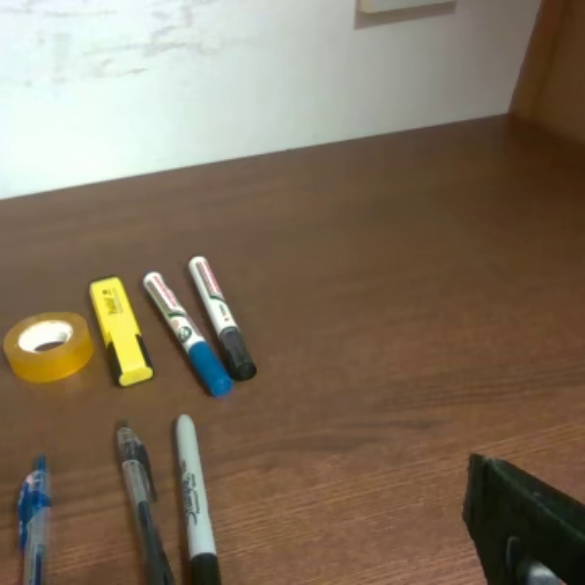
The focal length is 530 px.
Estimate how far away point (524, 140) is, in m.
0.619
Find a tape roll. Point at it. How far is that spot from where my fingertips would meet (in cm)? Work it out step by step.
Where the fingertips would meet: at (215, 484), depth ≈ 9.5 cm
Tape roll: at (56, 332), depth ≈ 36.8 cm
Ahead = object depth - fingertip depth = 36.8 - 9.5 = 27.3 cm
Right of the fingertips ≈ -11.2 cm
Down from the fingertips ≈ -0.6 cm
Straight-line distance = √(ahead² + right² + down²) = √(27.3² + (-11.2)² + (-0.6)²) = 29.5 cm
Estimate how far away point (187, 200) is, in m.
0.553
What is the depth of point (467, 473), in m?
0.271
